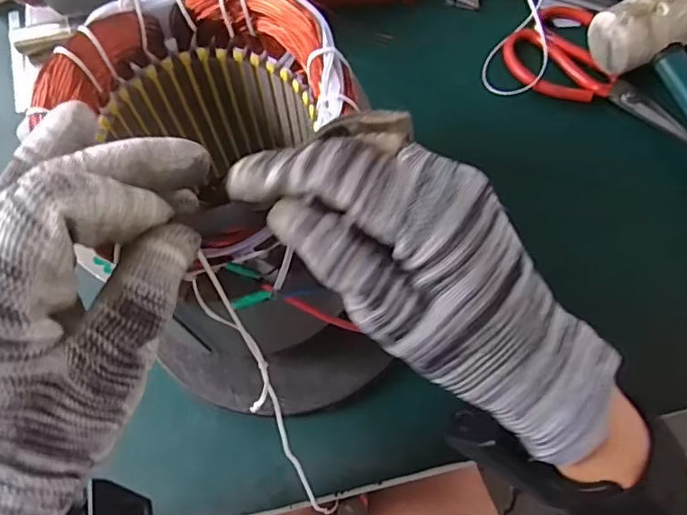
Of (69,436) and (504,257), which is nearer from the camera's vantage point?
(69,436)

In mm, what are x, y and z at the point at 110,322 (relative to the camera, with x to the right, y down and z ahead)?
(-74, 21, 172)

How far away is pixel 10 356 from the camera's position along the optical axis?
0.16 meters

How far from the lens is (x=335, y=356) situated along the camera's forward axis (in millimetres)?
360

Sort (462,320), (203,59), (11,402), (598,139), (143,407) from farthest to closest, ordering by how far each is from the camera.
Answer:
(598,139) > (143,407) > (203,59) > (462,320) > (11,402)

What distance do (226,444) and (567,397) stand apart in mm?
231

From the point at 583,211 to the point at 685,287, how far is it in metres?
0.09

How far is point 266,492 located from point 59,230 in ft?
0.80

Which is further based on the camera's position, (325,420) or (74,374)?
(325,420)

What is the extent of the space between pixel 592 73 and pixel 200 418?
1.283 ft

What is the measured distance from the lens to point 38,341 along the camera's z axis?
16.5cm

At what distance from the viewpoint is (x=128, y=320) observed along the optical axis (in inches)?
6.85

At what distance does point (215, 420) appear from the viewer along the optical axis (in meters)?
0.35

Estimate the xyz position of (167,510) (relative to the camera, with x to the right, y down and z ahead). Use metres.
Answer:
(-0.108, 0.154, 0.326)

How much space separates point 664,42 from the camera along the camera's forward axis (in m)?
0.41

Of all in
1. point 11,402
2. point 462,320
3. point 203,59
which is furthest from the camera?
point 203,59

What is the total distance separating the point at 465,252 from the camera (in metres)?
0.18

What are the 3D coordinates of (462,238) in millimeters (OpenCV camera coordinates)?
(38, -6, 179)

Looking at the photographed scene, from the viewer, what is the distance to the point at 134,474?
0.33 metres

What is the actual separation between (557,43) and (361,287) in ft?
1.20

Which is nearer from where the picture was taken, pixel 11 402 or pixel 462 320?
pixel 11 402

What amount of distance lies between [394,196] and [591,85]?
33.0cm

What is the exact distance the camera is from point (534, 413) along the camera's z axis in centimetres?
19.5
